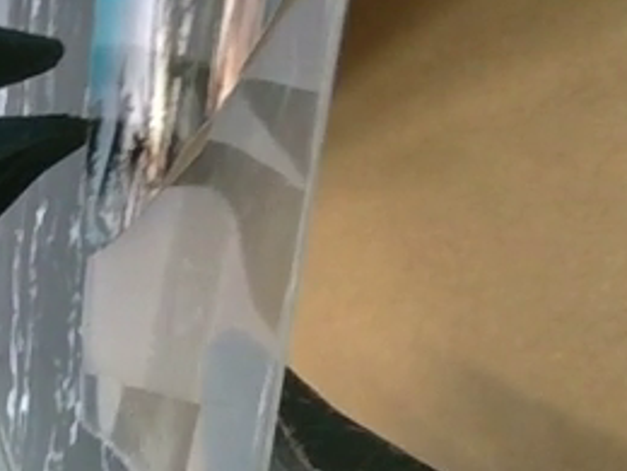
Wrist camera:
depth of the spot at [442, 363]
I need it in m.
0.172

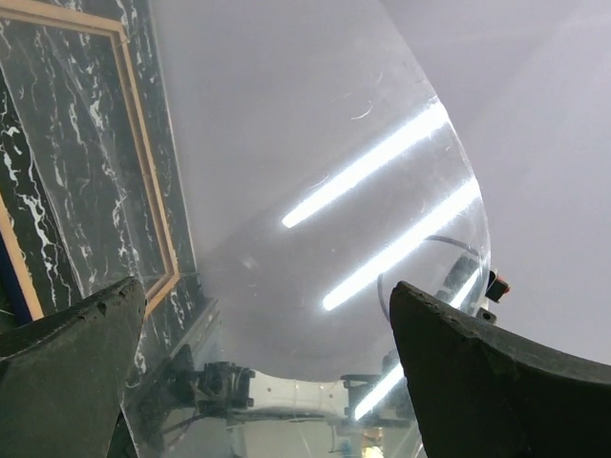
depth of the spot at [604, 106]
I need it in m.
0.759

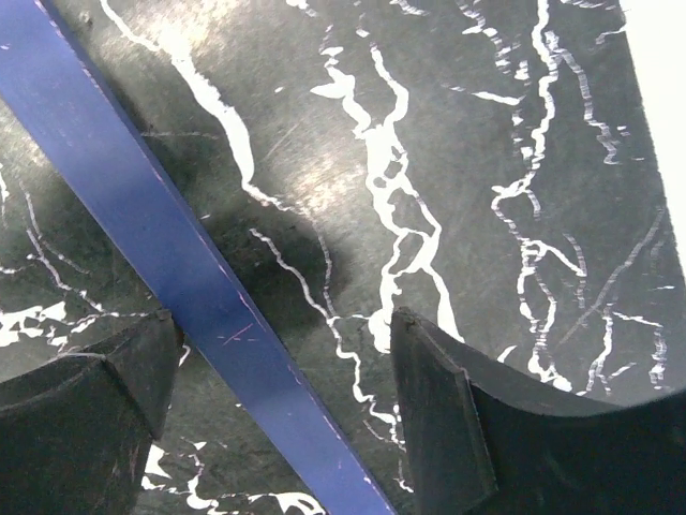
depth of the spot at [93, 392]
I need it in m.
0.083

